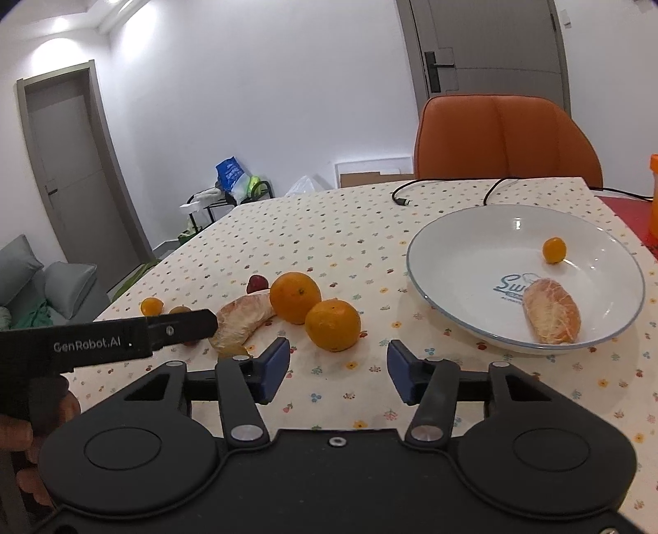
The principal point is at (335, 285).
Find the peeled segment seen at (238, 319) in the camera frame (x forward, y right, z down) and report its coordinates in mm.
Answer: (257, -87, 42)
